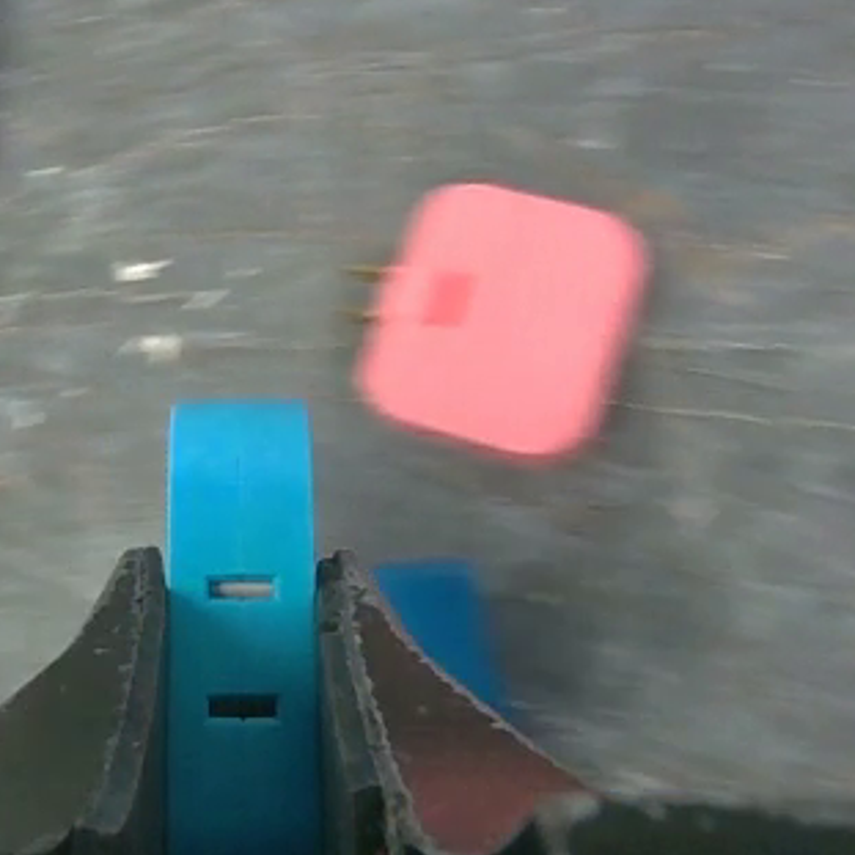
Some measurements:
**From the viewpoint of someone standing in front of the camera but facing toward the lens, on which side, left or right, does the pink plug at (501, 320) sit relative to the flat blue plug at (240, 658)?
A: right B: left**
B: left

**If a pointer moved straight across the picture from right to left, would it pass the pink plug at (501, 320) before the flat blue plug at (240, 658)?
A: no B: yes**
B: yes

